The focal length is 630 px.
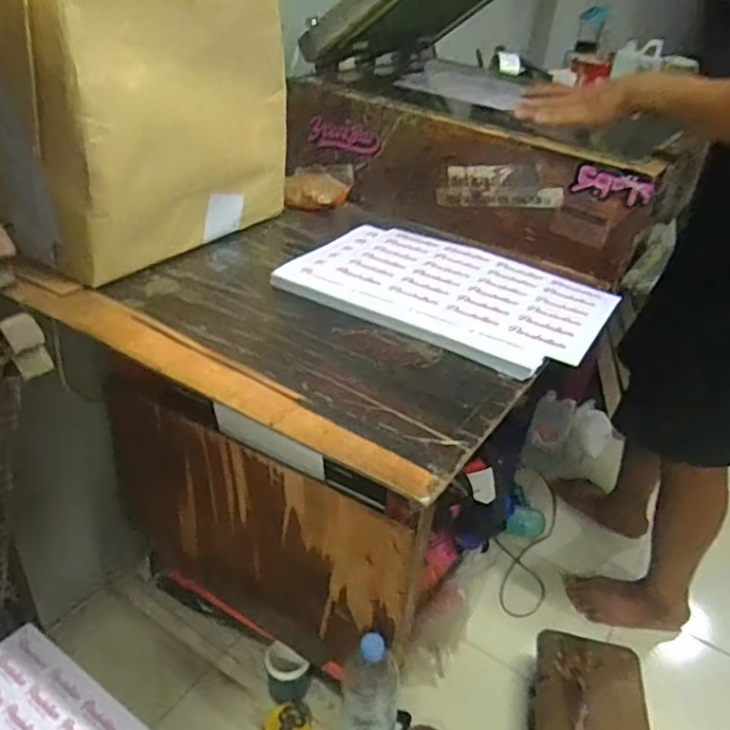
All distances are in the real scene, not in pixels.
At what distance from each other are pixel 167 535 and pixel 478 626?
2.115ft

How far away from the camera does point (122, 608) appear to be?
1.219m

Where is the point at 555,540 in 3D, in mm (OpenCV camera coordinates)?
(474, 438, 1557)

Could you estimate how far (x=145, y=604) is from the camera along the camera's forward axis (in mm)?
1234

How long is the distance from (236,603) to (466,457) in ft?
2.523

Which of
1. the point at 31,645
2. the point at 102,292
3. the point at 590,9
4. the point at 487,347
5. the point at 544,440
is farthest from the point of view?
the point at 590,9

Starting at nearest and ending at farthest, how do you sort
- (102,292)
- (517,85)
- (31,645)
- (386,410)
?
(386,410)
(102,292)
(31,645)
(517,85)

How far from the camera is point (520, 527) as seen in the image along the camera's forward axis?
147.4 centimetres

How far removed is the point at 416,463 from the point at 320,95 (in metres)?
0.701

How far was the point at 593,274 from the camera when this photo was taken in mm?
869

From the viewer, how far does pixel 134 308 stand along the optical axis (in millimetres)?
704

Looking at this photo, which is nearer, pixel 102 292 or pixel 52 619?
pixel 102 292

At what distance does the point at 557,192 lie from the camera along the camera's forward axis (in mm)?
856

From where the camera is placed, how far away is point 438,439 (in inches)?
21.75

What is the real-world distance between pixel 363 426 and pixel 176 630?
0.883m

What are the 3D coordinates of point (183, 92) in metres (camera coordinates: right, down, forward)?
(-0.203, -0.304, 0.721)

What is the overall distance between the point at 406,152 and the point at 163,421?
1.828 feet

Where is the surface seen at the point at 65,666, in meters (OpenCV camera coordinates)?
(-0.418, 0.421, 0.861)

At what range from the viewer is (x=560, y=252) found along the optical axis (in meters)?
0.887

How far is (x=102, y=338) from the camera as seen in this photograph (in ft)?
2.116

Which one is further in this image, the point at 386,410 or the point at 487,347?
the point at 487,347

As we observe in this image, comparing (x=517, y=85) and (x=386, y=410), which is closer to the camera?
(x=386, y=410)

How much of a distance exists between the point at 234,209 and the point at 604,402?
130.6cm
